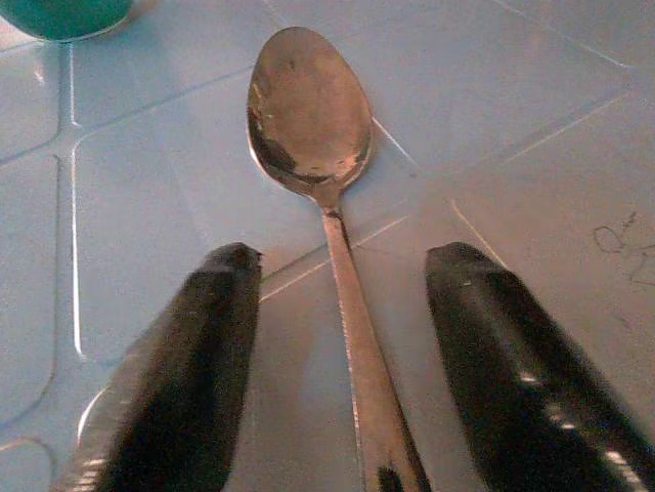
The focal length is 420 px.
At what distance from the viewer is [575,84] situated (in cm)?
16.9

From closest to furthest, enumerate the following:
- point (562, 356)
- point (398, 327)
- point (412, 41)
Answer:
1. point (562, 356)
2. point (398, 327)
3. point (412, 41)

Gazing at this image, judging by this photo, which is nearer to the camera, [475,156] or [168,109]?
[475,156]

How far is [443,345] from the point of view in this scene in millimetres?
90

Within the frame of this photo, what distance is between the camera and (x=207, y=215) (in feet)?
0.44

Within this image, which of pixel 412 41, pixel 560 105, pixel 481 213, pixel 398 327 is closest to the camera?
pixel 398 327

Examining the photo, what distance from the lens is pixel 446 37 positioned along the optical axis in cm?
20.3

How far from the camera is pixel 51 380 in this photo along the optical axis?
4.04 inches

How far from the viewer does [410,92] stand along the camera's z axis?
0.563 ft

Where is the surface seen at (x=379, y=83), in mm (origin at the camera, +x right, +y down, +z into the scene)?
(23, -67, 177)

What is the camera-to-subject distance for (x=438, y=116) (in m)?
0.16

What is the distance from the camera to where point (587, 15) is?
0.681 feet

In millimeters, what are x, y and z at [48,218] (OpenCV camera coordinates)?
(-95, -7, 141)

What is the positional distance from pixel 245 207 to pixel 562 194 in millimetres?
101

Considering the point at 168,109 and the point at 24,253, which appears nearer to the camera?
the point at 24,253

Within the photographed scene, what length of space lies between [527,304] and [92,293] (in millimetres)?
112

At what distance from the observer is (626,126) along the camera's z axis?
0.15 m

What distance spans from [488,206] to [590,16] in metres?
0.15

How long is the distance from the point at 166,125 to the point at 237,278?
11.5cm

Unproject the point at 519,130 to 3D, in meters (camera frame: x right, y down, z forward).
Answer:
(0.071, -0.040, 0.152)

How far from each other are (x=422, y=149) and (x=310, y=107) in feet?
0.14

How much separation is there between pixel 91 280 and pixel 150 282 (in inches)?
0.74

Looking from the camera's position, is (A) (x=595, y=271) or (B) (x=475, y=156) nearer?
(A) (x=595, y=271)
